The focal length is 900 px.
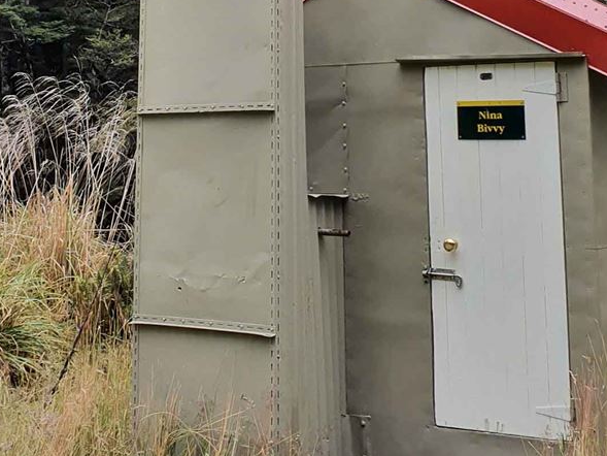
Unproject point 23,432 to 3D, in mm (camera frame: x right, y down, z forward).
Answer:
(-1337, 977, 4391)

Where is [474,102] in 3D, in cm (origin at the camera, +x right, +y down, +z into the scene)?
(78, -57, 406)

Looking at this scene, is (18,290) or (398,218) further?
(18,290)

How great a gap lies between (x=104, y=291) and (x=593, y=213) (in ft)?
12.7

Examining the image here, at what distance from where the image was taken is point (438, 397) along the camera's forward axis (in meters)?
4.21

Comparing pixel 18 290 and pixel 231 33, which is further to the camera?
pixel 18 290

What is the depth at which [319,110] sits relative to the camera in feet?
14.6

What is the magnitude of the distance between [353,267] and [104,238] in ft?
17.0

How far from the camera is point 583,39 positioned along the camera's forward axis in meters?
3.72

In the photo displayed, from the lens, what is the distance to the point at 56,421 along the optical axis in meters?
4.25

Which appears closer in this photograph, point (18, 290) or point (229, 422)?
point (229, 422)

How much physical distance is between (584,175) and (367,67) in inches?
46.4

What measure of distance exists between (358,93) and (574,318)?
1.47m

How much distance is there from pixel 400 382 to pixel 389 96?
1363mm

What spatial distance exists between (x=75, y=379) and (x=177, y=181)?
1.68 meters

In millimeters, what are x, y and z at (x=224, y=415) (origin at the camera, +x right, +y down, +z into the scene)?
(-355, 839, 4083)

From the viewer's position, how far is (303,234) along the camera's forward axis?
13.2ft

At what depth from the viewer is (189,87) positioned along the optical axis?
166 inches

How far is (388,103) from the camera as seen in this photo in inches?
168

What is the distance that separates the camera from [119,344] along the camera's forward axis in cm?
629

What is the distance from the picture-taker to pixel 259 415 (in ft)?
13.0
